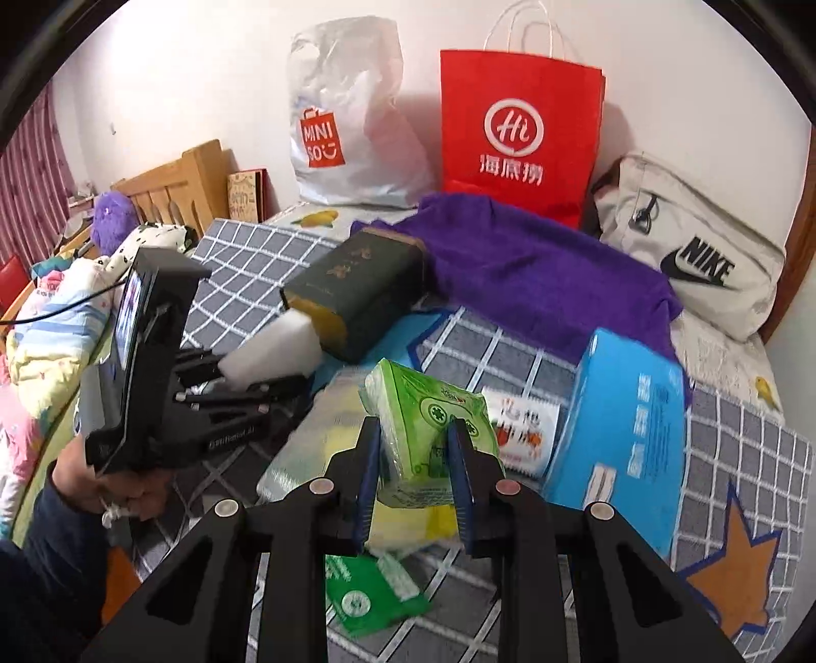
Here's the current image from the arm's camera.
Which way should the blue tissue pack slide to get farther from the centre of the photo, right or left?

Right

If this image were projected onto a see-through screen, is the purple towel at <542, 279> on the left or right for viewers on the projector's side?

Right

